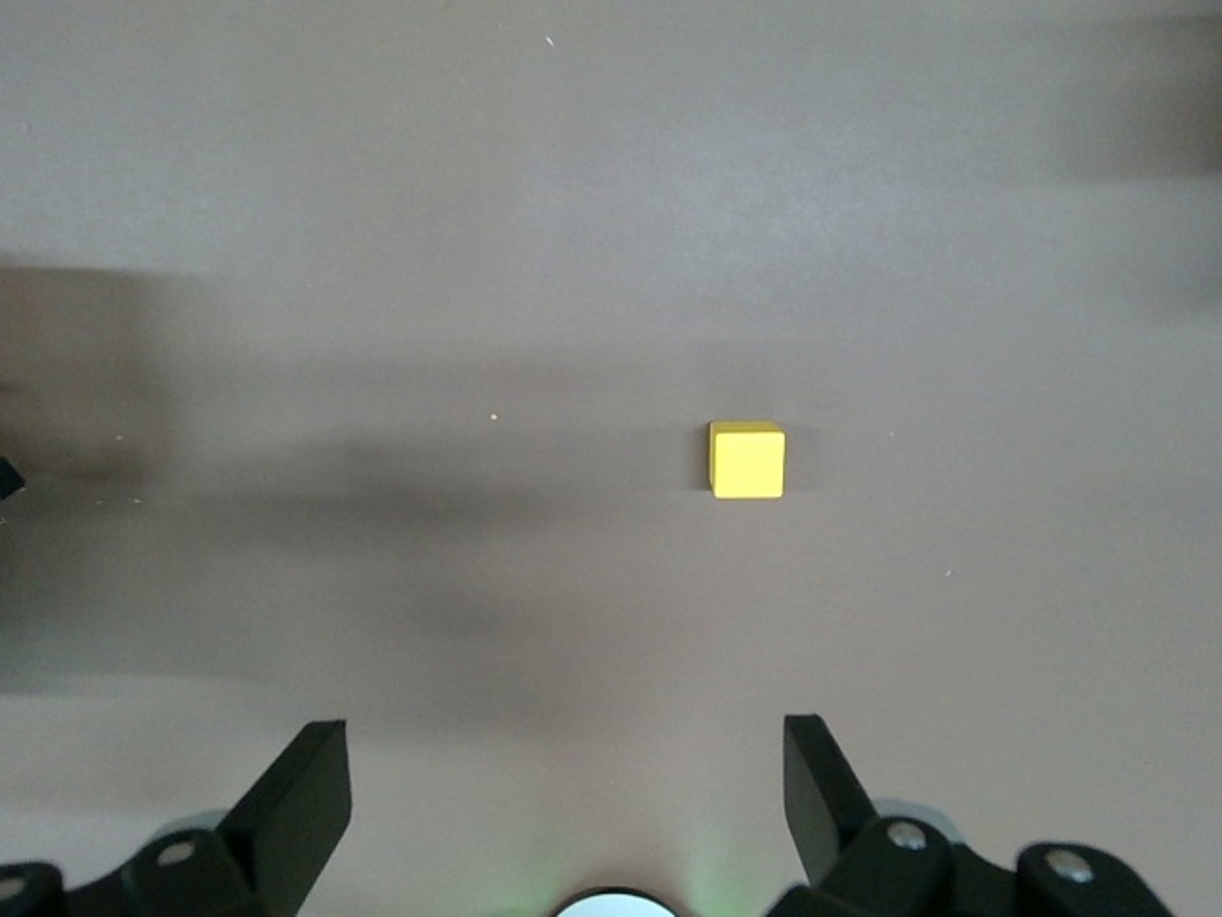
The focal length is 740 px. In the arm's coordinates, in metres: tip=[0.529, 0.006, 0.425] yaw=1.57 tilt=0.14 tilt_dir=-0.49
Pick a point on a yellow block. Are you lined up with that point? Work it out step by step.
Yellow block: pixel (745, 447)
Where the gripper would land: (631, 409)
Error right in the image ≈ 0.084 m
Error up in the image ≈ -0.020 m
Image right, in the arm's axes = (cos(yaw), sin(yaw)) = (cos(1.57), sin(1.57)) = (0.001, 1.000)
Image up, in the arm's axes = (-sin(yaw), cos(yaw)) = (-1.000, 0.001)
Move = error right · image right + error up · image up = 0.084 · (0.001, 1.000) + (-0.020) · (-1.000, 0.001) = (0.020, 0.084) m
New position = tip + move = (0.529, 0.006) + (0.020, 0.084) = (0.549, 0.090) m
Distance to move = √(0.020² + 0.084²) = 0.086 m
Lined up (within 0.02 m)? 0.086 ≥ 0.02, so no
